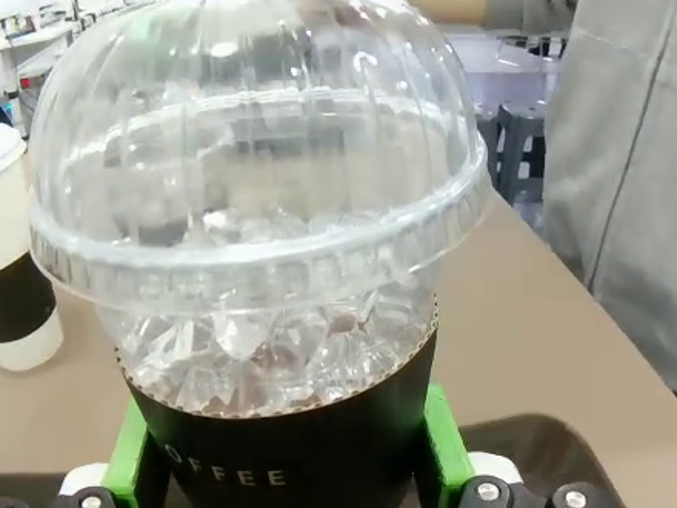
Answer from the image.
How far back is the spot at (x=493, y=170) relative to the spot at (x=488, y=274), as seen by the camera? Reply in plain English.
The front-to-back separation from the spot at (x=488, y=274) back to the spot at (x=493, y=170) is 188.7 cm.
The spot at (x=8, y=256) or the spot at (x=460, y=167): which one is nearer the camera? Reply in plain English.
Looking at the spot at (x=8, y=256) and the spot at (x=460, y=167), what sits nearer the lens is the spot at (x=460, y=167).
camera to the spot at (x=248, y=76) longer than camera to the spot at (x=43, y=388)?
no
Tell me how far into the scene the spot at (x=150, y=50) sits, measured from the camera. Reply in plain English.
The depth of the spot at (x=150, y=50) is 7.8 cm.
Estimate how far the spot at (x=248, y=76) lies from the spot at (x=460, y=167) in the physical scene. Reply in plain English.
As the crow flies, the spot at (x=460, y=167) to the spot at (x=248, y=76) is 3.6 cm.
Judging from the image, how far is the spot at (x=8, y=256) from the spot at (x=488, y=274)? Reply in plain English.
The distance separating the spot at (x=8, y=256) and the spot at (x=488, y=274) is roughly 36.1 cm.
